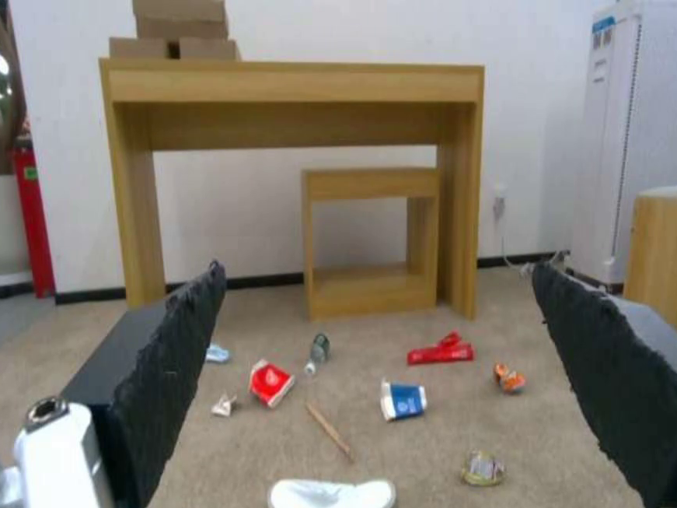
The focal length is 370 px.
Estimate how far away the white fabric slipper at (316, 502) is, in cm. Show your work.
Actual size ≈ 25.4 cm
Opposite edges: (267, 502), (394, 502)
Size in the image = 394 - 267 = 127 px
Distance from the camera = focal length · actual size / size in the image = 370 · 25.4 / 127 = 74.0 cm
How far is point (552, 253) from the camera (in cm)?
232.8
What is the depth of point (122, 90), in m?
1.217
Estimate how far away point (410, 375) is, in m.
1.201
